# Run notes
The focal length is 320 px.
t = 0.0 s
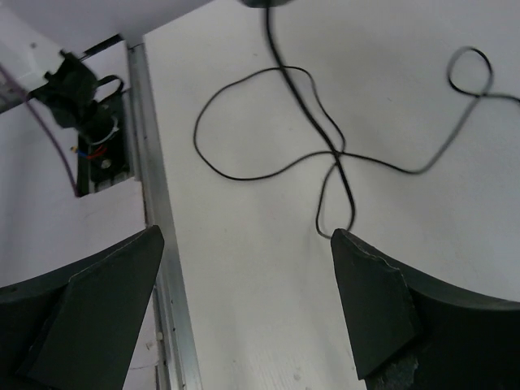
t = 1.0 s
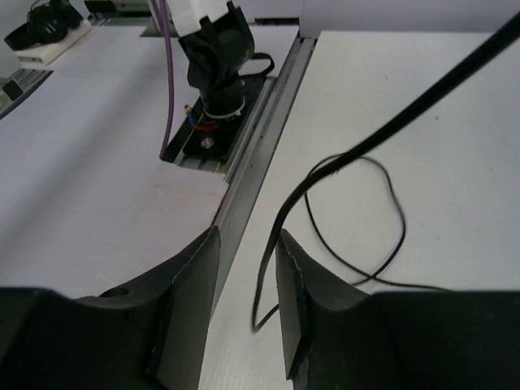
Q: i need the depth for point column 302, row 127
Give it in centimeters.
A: 47.0
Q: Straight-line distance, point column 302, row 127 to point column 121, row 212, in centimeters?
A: 27.9
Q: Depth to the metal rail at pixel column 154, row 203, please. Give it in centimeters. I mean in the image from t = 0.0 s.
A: 47.9
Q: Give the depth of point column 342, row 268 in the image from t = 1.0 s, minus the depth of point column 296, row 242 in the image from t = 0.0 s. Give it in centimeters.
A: -5.4
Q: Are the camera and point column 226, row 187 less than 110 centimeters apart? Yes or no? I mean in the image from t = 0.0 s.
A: yes
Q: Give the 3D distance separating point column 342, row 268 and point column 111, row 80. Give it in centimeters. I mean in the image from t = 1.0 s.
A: 58.1
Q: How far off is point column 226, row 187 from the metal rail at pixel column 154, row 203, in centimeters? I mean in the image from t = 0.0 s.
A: 11.6
